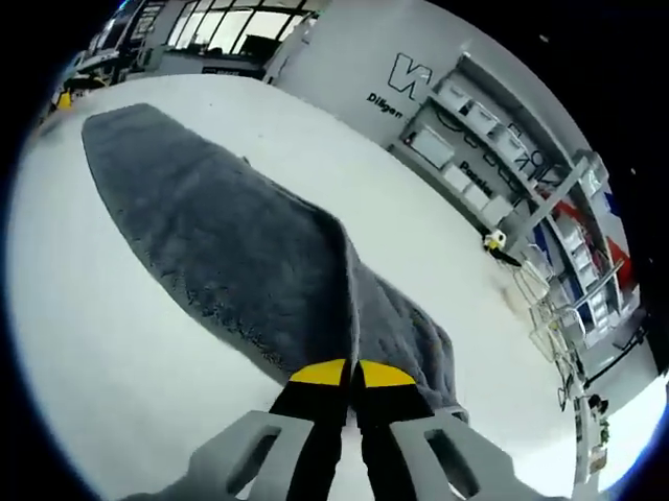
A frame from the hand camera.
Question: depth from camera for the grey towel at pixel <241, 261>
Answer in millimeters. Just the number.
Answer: 164

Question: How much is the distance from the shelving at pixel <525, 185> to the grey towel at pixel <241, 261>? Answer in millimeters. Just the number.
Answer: 2219

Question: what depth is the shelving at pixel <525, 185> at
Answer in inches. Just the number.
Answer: 56.1

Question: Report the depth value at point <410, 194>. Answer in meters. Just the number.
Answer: 0.569

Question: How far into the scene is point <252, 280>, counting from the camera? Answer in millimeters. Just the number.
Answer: 160

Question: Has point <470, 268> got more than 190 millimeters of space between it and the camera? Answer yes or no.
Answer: Yes

